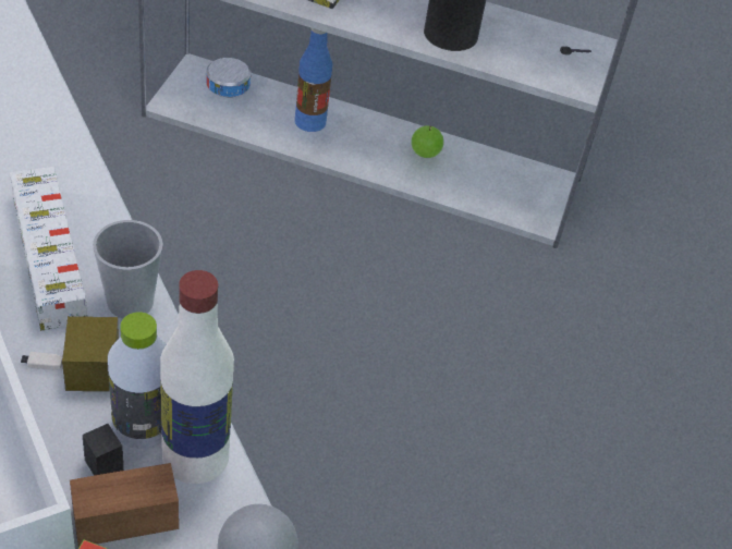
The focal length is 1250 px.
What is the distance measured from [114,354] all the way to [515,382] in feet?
3.478

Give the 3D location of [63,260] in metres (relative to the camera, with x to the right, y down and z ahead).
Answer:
(-0.295, -0.013, 1.225)

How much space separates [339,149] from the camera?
2328mm

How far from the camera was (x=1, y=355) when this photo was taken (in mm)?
1092

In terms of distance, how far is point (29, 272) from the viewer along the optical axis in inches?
48.16

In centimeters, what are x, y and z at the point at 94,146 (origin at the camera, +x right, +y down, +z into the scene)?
(-30.2, -14.2, 139.4)

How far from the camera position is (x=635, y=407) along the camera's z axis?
6.587 feet

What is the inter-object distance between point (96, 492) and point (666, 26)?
204.2 centimetres

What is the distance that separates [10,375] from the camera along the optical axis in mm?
1079

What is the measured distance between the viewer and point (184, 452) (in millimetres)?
1079

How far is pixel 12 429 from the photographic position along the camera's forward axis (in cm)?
112.7

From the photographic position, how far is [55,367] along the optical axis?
3.860ft

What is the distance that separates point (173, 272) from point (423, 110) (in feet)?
2.120

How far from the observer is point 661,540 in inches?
72.58

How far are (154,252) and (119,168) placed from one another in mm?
1077

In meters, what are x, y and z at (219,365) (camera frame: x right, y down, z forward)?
(-0.118, 0.073, 1.012)

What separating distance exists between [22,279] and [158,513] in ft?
1.070
